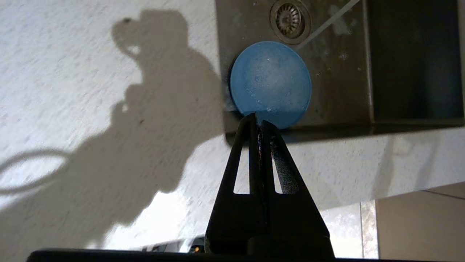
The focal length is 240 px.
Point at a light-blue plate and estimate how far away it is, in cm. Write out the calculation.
Position in the image: (270, 84)
Edge pixels: (230, 71), (311, 95)
Span in pixels = √((311 - 230)² + (95 - 71)²) = 84 px
True span ≈ 20.0 cm
Distance from the camera = focal length × true span / span in pixels = 240 × 20.0 / 84 = 57.1 cm
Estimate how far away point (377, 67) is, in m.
0.62
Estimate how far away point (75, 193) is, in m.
0.24
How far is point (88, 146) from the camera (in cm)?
24.5
